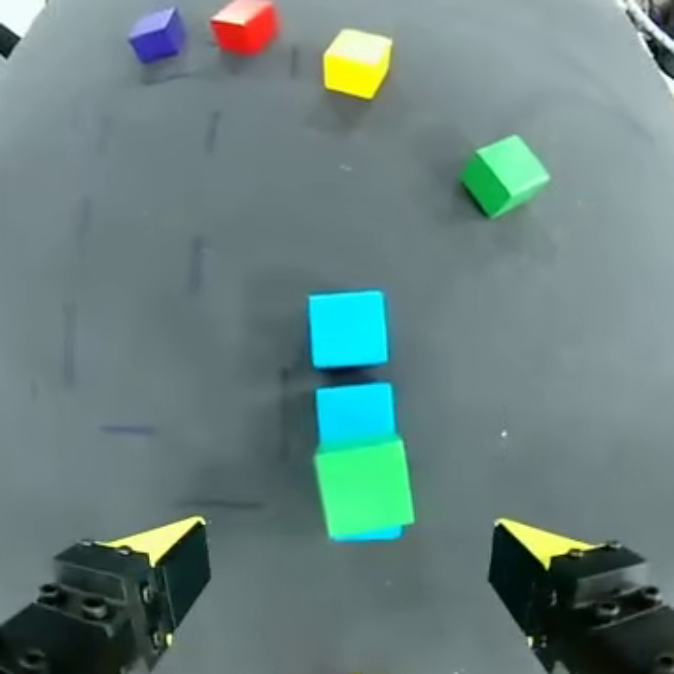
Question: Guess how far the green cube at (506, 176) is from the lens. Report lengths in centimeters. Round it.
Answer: Looks like 16 centimeters.

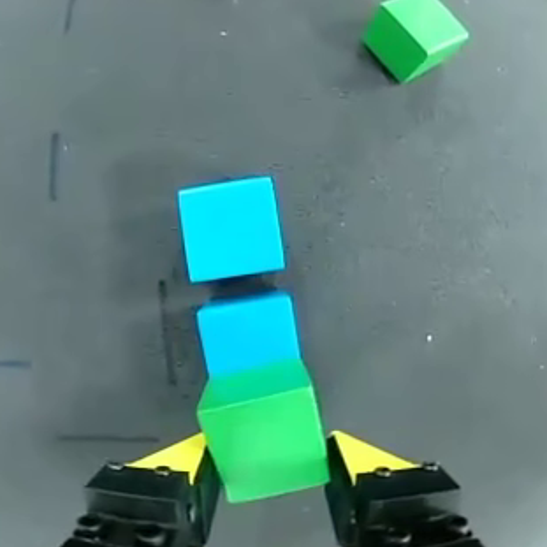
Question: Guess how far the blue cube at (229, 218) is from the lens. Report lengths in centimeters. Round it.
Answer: Looks like 11 centimeters.

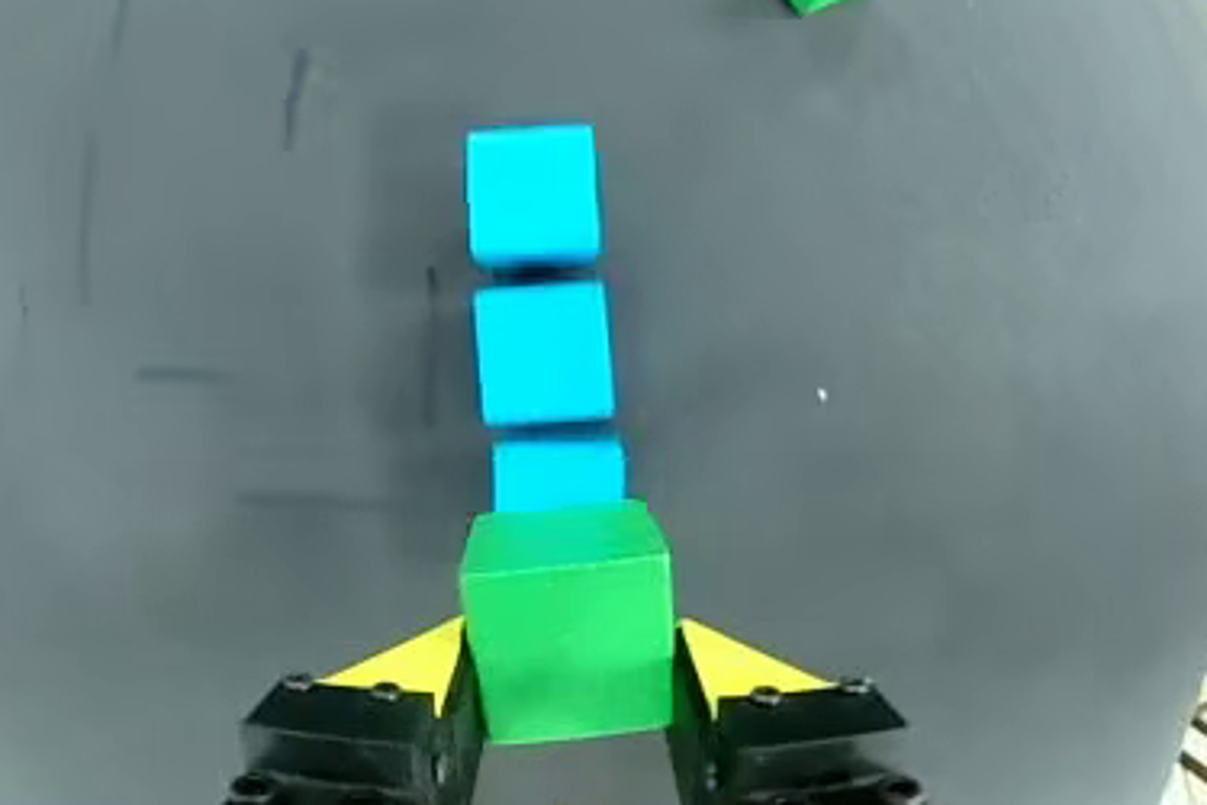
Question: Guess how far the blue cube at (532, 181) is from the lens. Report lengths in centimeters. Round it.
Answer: Looks like 15 centimeters.

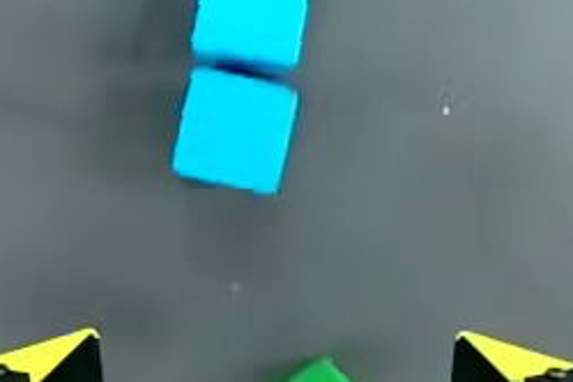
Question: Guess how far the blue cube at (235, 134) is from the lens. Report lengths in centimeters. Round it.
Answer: Looks like 13 centimeters.

